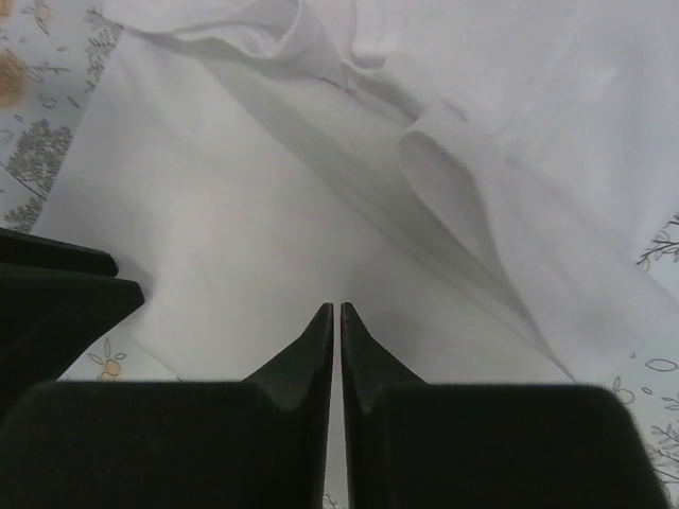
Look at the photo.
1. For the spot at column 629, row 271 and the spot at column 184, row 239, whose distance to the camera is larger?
The spot at column 184, row 239.
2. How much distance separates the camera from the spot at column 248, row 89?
~177 mm.
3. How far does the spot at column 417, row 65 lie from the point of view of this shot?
~156 mm.
